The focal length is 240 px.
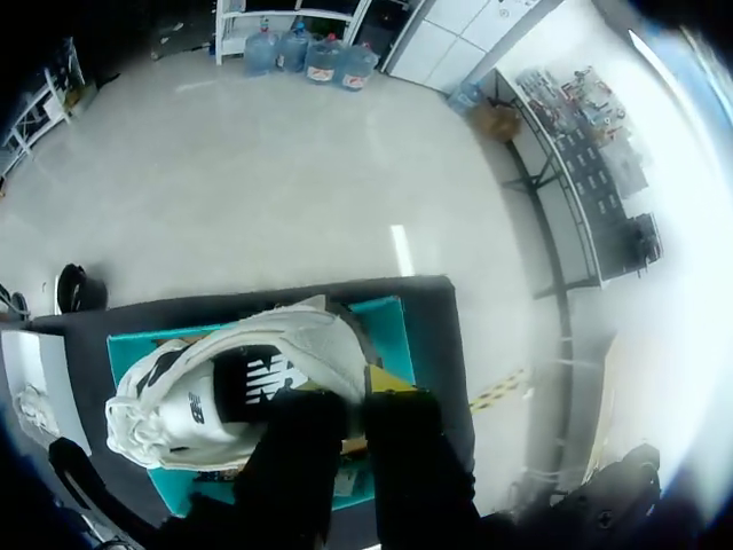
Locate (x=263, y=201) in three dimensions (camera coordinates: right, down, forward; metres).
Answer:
(-0.519, -0.424, 1.210)

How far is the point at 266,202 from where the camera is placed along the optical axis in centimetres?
121.4

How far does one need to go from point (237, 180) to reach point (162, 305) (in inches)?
42.85

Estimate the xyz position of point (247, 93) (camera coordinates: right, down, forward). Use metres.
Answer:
(-0.848, -1.417, 1.304)

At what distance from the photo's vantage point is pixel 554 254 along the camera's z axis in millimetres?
2015

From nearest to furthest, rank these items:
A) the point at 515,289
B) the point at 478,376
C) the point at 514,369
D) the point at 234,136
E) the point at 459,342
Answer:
the point at 459,342
the point at 234,136
the point at 478,376
the point at 514,369
the point at 515,289

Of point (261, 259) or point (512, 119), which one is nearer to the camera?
point (261, 259)

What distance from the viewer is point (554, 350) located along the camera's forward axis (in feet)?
6.10

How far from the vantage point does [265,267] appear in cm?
115.2

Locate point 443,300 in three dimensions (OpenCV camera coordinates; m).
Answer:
(0.192, 0.051, 0.523)

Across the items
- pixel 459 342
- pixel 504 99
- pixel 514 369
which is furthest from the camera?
pixel 504 99

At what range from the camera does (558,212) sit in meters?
1.87

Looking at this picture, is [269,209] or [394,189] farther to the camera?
[394,189]

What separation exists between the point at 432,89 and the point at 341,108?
1340 mm

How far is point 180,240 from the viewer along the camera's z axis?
101.2cm

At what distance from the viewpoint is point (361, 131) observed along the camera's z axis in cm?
153.4

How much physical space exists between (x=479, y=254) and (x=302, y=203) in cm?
130.4

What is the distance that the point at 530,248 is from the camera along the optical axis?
196.3cm

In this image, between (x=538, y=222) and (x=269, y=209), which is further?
(x=538, y=222)

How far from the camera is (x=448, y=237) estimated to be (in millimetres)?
1586

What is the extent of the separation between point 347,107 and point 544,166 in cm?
200.3

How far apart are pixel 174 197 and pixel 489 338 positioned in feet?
7.44

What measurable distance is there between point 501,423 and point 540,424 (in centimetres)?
80.0
